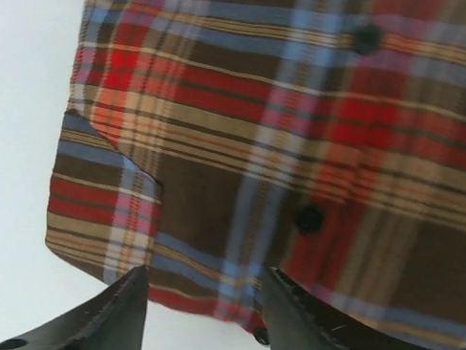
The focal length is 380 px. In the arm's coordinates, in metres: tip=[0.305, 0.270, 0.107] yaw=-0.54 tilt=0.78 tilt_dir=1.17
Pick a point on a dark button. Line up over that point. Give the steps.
Dark button: pixel (366, 37)
Going straight down, the gripper lands at: (215, 248)
Error right in the image ≈ 0.066 m
Error up in the image ≈ 0.093 m
Image right, in the arm's axes = (cos(yaw), sin(yaw)) = (cos(-0.54), sin(-0.54)) = (0.858, -0.514)
Image up, in the arm's axes = (-sin(yaw), cos(yaw)) = (0.514, 0.858)
Move = error right · image right + error up · image up = 0.066 · (0.858, -0.514) + 0.093 · (0.514, 0.858) = (0.104, 0.046) m
Goal = tip + move = (0.305, 0.270) + (0.104, 0.046) = (0.409, 0.316) m
Distance to move = √(0.104² + 0.046²) = 0.114 m
Already lined up (within 0.02 m)? 0.114 ≥ 0.02, so no
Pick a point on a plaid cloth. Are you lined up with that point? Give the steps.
Plaid cloth: pixel (219, 117)
Going straight down, the gripper lands at: (215, 248)
Error right in the image ≈ 0.003 m
Error up in the image ≈ 0.061 m
Image right, in the arm's axes = (cos(yaw), sin(yaw)) = (cos(-0.54), sin(-0.54)) = (0.858, -0.514)
Image up, in the arm's axes = (-sin(yaw), cos(yaw)) = (0.514, 0.858)
Move = error right · image right + error up · image up = 0.003 · (0.858, -0.514) + 0.061 · (0.514, 0.858) = (0.034, 0.051) m
Goal = tip + move = (0.305, 0.270) + (0.034, 0.051) = (0.339, 0.321) m
Distance to move = √(0.034² + 0.051²) = 0.061 m
Lined up (within 0.02 m)? 0.061 ≥ 0.02, so no
